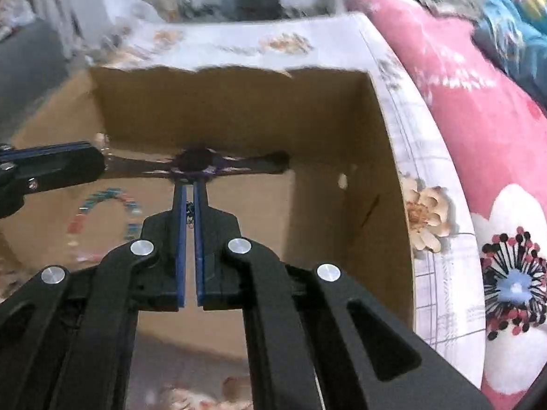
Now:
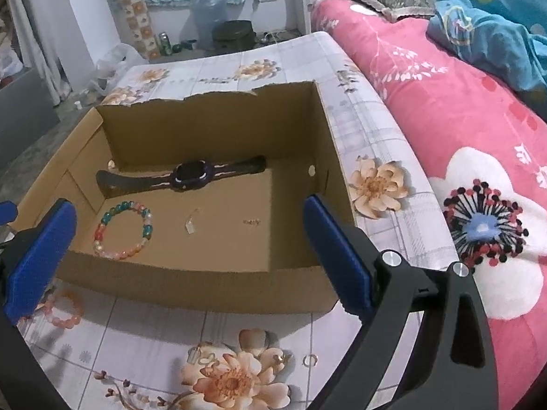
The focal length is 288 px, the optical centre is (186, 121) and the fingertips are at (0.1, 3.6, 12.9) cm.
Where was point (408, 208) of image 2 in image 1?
[448, 251]
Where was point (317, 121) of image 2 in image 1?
[365, 122]
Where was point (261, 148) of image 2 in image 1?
[286, 144]
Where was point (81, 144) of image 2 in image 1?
[67, 110]
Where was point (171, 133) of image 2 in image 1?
[175, 110]
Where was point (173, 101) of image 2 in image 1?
[182, 71]
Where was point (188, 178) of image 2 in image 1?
[190, 169]
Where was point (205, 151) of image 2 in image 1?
[217, 138]
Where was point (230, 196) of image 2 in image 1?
[239, 200]
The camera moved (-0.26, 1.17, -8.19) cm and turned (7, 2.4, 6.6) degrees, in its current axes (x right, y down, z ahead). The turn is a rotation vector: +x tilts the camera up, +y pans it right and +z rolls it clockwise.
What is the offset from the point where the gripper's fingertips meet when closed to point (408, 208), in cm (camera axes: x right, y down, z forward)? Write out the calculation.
In image 1: (448, 251)
Lens distortion: too large to triangulate
Depth ≈ 22.7 cm
Right of the camera ≈ 23.4 cm
Down from the camera ≈ 9.2 cm
Offset = (right, down, depth) - fingertips = (23.4, 9.2, 22.7) - (0.1, 3.6, 12.9) = (23.3, 5.6, 9.8) cm
Between the fingers? no
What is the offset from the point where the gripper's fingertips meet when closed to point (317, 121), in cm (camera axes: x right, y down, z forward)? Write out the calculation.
In image 1: (365, 122)
Lens distortion: too large to triangulate
Depth ≈ 29.3 cm
Right of the camera ≈ 14.3 cm
Down from the camera ≈ 0.0 cm
Offset = (right, down, depth) - fingertips = (14.3, 0.0, 29.3) - (0.1, 3.6, 12.9) = (14.2, -3.6, 16.4) cm
Between the fingers? no
